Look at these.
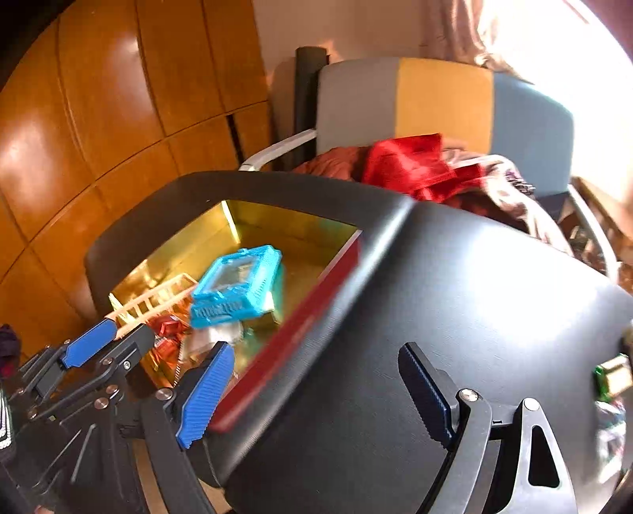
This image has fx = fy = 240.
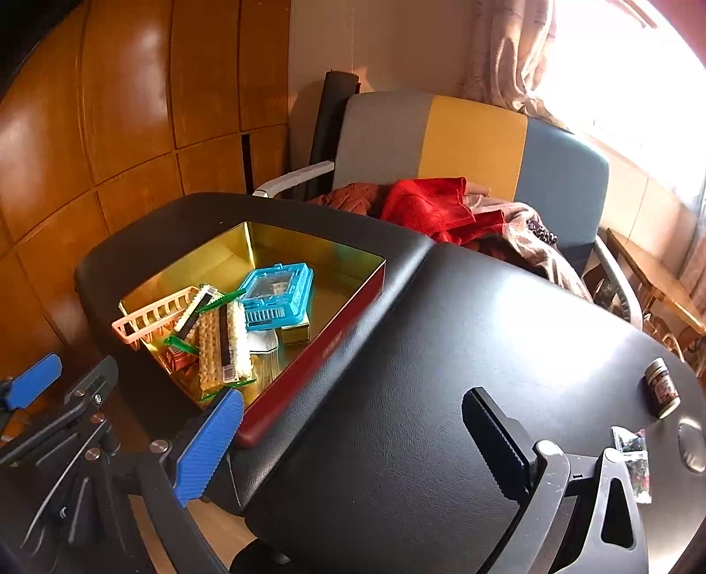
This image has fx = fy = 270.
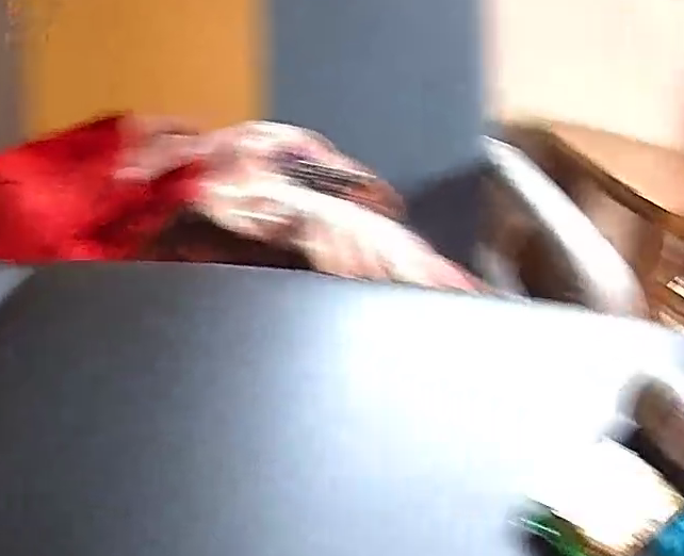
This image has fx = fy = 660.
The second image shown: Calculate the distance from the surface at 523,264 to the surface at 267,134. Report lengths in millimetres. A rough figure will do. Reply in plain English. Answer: About 1399 millimetres, straight-line.
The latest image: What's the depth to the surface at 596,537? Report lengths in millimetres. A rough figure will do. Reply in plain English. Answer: Its depth is about 302 millimetres.
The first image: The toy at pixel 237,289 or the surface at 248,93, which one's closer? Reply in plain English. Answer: Should be the toy at pixel 237,289.
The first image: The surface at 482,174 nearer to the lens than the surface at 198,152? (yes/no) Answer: yes
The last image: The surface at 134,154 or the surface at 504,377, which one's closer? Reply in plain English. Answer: The nearer one is the surface at 504,377.
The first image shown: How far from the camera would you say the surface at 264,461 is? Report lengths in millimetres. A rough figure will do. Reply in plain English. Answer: It's roughly 174 millimetres from the lens.
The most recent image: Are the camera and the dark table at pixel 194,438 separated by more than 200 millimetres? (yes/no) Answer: yes
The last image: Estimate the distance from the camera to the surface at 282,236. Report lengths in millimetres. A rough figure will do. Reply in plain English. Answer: Maybe 674 millimetres.
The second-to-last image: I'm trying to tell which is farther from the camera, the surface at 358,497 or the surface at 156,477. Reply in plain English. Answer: The surface at 358,497 is farther.
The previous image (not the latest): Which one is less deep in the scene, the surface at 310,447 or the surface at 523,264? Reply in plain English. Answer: The surface at 310,447, by the look of it.
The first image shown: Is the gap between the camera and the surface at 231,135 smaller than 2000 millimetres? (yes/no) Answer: yes
